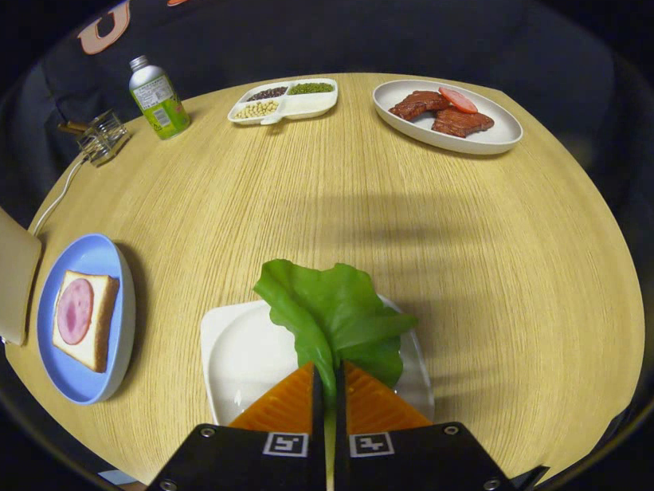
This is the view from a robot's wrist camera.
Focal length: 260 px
**Which is the closer of the two, the leafy greens at (333, 313) or the surface at (190, 104)?**
the leafy greens at (333, 313)

**Can you tell if the surface at (200, 143) is more than 600 mm away from the camera? Reply YES or NO.**
NO

**Let me know the depth of the white tray at (233, 354).**
157 mm

